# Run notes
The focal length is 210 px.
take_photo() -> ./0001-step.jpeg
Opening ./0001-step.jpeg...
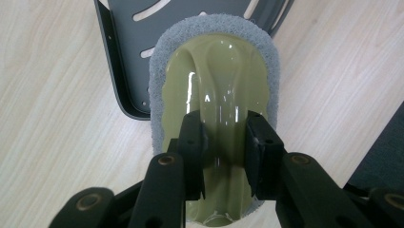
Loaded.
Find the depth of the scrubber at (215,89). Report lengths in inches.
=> 3.6
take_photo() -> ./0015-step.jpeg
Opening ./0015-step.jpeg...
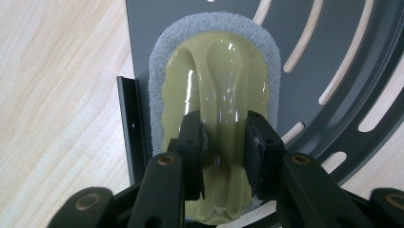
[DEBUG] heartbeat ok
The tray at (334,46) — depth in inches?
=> 6.5
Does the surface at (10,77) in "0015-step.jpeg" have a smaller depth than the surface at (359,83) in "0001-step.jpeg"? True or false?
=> true
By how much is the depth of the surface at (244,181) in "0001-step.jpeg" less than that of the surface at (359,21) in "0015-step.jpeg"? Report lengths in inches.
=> 2.6
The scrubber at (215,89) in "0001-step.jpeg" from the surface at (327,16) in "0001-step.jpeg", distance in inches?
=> 8.9
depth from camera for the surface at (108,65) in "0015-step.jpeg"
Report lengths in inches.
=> 6.2
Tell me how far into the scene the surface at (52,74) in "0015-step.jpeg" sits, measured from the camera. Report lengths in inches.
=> 6.2
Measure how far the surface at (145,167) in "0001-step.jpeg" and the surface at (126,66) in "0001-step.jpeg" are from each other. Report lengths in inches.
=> 4.8
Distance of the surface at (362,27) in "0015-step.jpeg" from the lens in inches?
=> 6.4
